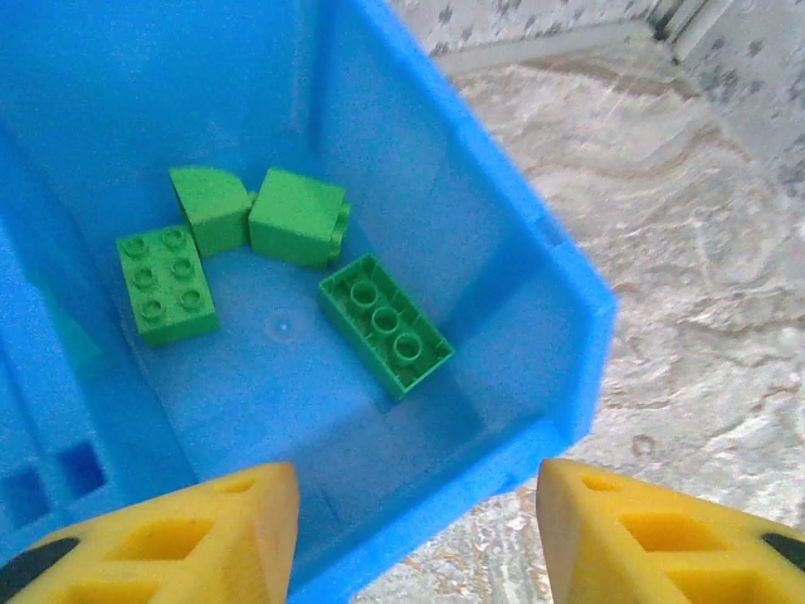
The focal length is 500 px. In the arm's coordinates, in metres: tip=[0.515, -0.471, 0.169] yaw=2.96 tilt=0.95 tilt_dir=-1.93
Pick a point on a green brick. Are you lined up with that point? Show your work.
Green brick: pixel (390, 332)
Spot straight below the gripper: (340, 527)
Offset right in the picture ≈ 0.015 m
Offset up in the picture ≈ 0.080 m
Picture right, in the arm's axes = (cos(yaw), sin(yaw)) = (cos(2.96), sin(2.96)) = (-0.984, 0.181)
Picture up, in the arm's axes = (-sin(yaw), cos(yaw)) = (-0.181, -0.984)
Move = offset right · picture right + offset up · picture up = 0.015 · (-0.984, 0.181) + 0.080 · (-0.181, -0.984) = (-0.029, -0.076) m
New position = tip + move = (0.515, -0.471) + (-0.029, -0.076) = (0.486, -0.547) m
Length of the move = √((-0.029)² + (-0.076)²) = 0.081 m
Lined up (within 0.02 m)? 0.081 ≥ 0.02, so no
